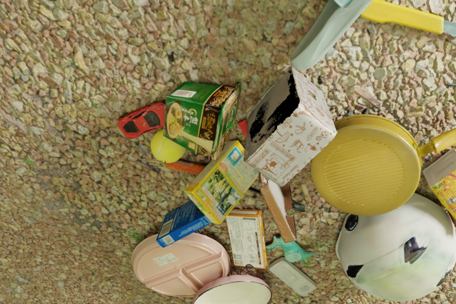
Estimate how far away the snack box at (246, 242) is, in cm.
86.1
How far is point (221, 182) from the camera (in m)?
0.713
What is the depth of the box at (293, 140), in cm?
66.4
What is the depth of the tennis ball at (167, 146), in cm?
72.8
